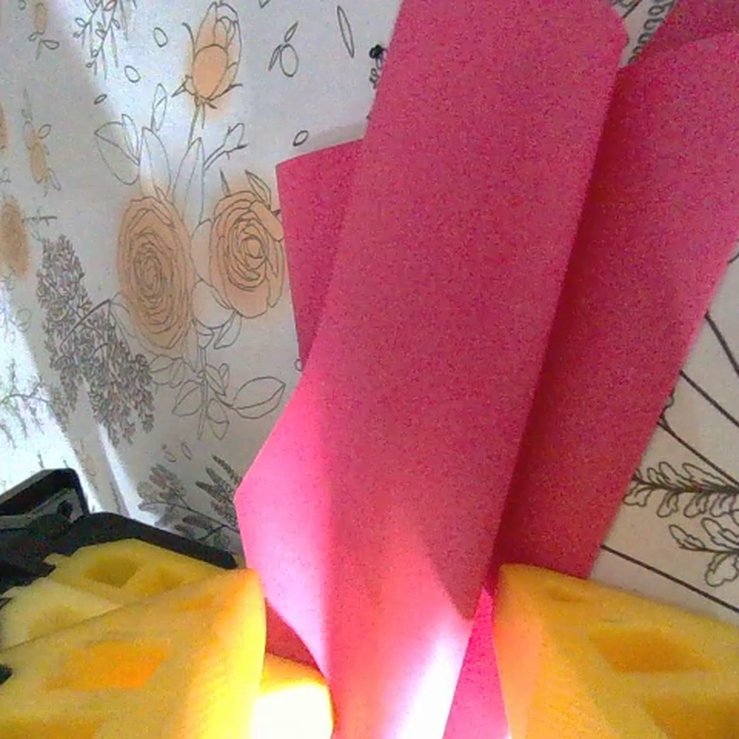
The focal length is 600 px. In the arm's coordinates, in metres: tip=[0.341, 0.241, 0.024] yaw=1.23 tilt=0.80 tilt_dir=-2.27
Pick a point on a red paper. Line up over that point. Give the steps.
Red paper: at (371, 496)
Where the gripper would land: (391, 592)
Error right in the picture ≈ -0.003 m
Error up in the picture ≈ 0.016 m
Picture right, in the arm's axes = (cos(yaw), sin(yaw)) = (cos(1.23), sin(1.23)) = (0.334, 0.942)
Picture up, in the arm's axes = (-sin(yaw), cos(yaw)) = (-0.942, 0.334)
Move = error right · picture right + error up · picture up = -0.003 · (0.334, 0.942) + 0.016 · (-0.942, 0.334) = (-0.016, 0.003) m
New position = tip + move = (0.341, 0.241) + (-0.016, 0.003) = (0.325, 0.244) m
Length of the move = √((-0.016)² + 0.003²) = 0.016 m
Lined up already (within 0.02 m)? 0.016 < 0.02, so yes
